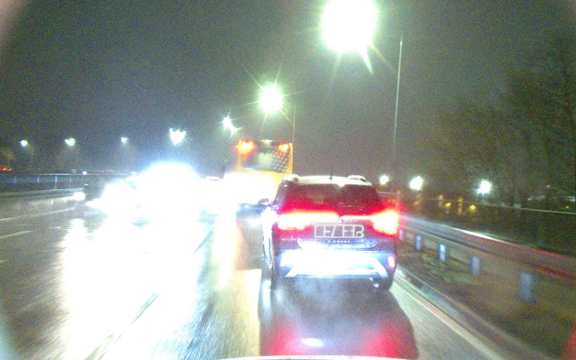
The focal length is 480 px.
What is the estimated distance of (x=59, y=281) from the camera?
6.88 m

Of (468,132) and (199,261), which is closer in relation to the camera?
(199,261)

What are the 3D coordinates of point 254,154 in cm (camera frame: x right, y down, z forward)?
(-166, -94, 2094)

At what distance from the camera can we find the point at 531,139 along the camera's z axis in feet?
62.4

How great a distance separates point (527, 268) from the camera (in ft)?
17.1

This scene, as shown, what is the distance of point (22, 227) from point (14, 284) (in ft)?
26.0

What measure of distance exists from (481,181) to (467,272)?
15.1 metres

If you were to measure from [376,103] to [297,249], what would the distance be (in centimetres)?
188

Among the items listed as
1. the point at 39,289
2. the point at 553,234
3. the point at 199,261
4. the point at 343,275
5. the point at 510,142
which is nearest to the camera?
the point at 343,275

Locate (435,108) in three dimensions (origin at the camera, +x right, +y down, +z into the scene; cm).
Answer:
(689, -315, 2335)

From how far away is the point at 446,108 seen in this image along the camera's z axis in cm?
2518

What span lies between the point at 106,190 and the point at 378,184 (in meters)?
14.3

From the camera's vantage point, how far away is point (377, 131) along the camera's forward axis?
584 centimetres

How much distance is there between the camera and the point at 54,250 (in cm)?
965

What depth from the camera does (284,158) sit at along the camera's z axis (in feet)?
69.7

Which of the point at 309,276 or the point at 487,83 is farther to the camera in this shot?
the point at 487,83

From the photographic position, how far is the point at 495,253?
600cm

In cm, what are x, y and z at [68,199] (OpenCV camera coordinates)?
(-977, 92, 2110)

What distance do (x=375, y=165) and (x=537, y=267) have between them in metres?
2.04

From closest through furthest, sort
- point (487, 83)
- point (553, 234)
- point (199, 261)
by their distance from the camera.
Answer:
point (199, 261) < point (553, 234) < point (487, 83)

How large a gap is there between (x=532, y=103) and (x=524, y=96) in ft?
1.22

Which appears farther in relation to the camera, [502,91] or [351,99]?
[502,91]

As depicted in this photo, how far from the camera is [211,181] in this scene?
54429mm
